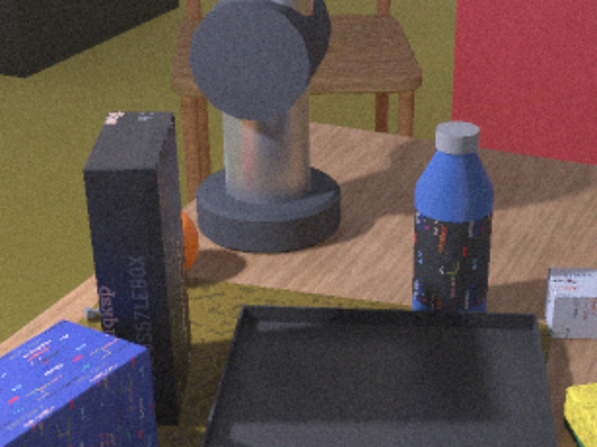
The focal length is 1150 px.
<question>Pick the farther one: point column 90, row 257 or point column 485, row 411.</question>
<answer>point column 90, row 257</answer>
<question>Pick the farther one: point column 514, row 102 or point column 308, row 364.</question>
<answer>point column 514, row 102</answer>
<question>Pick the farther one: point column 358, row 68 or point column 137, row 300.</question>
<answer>point column 358, row 68</answer>
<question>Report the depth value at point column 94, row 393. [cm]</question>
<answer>64.2</answer>
